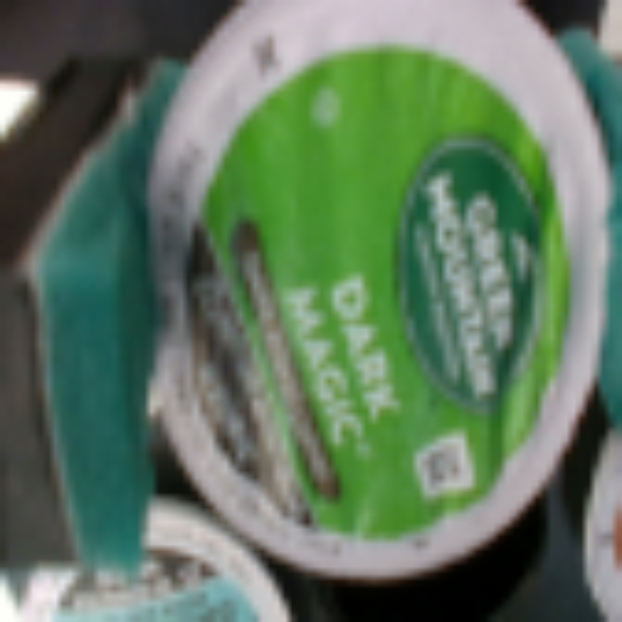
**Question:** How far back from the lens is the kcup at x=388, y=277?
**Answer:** 0.106 m

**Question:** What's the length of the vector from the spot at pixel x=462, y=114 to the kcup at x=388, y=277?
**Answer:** 0.034 m

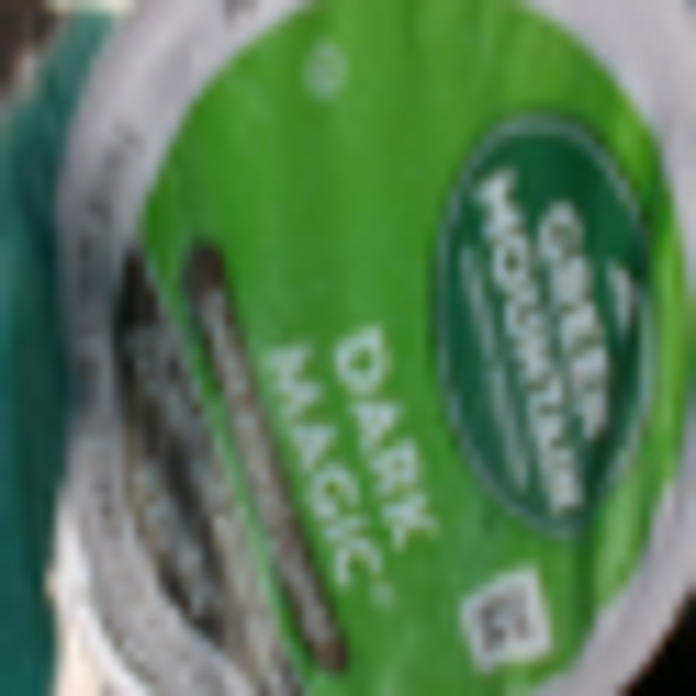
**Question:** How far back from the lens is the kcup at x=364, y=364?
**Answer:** 0.107 m

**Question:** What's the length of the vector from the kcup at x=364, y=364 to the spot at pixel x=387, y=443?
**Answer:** 0.011 m

